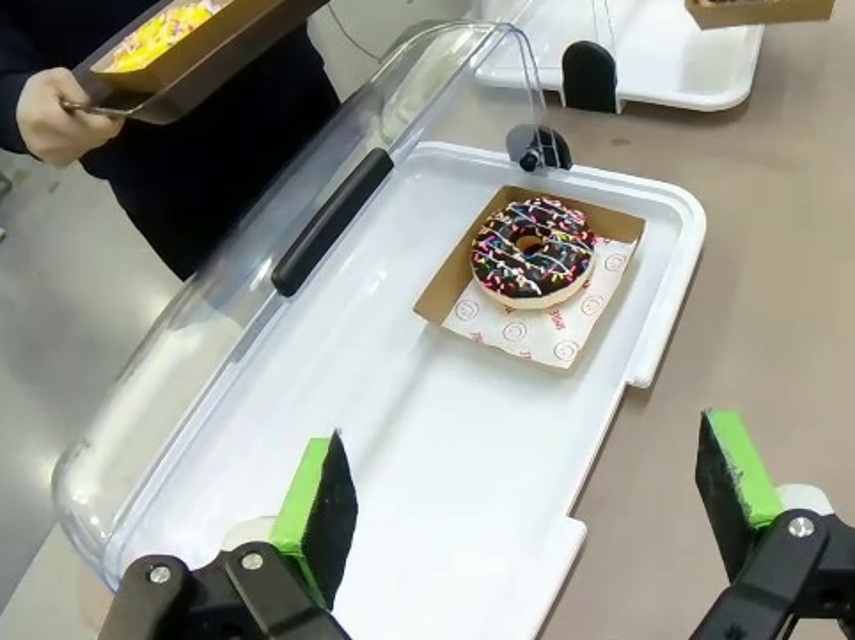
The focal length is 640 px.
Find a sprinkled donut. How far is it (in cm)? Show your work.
Position in the image: (531, 259)
Opposite edges: (472, 252), (593, 252)
Size in pixels = 593 − 472 = 121 px
Actual size ≈ 9.1 cm
Depth = focal length × actual size / size in pixels = 640 × 9.1 / 121 = 48.1 cm
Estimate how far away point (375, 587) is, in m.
0.36
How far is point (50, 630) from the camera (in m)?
1.15
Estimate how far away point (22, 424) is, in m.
1.60
